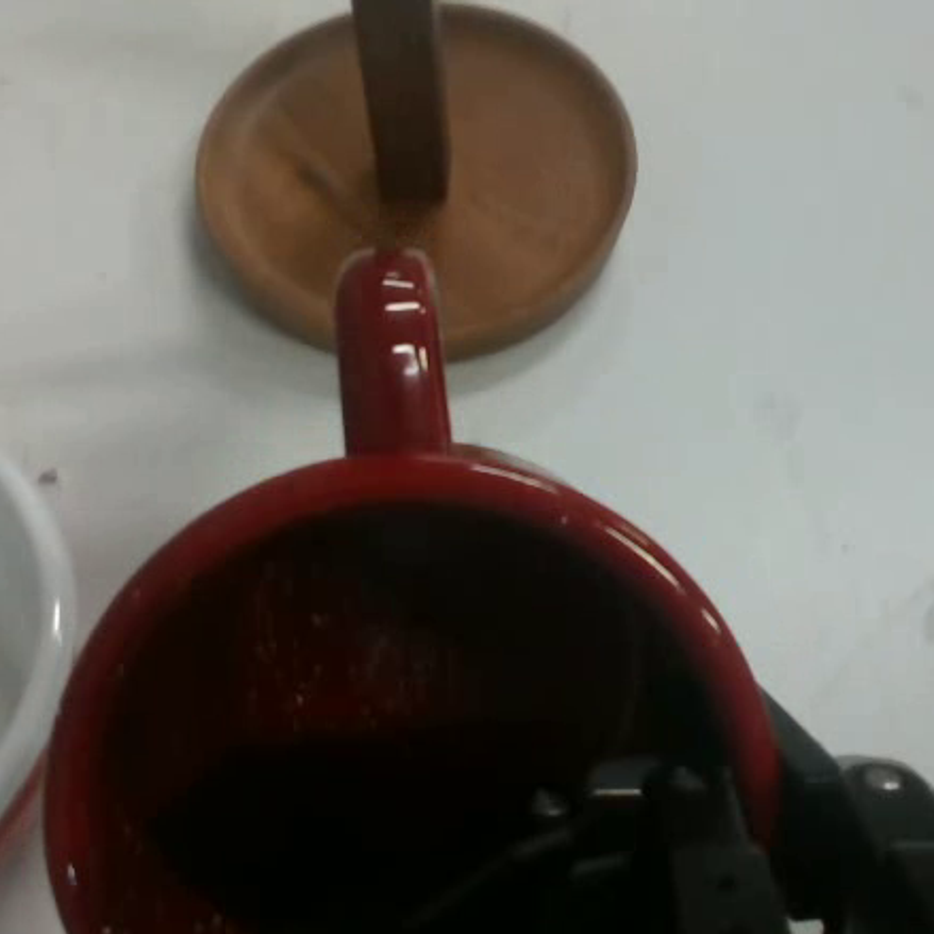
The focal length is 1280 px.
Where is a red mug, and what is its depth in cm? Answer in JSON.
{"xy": [405, 637], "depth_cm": 20.1}
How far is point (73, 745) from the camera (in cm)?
15.7
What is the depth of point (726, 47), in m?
0.480
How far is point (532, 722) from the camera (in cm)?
20.3
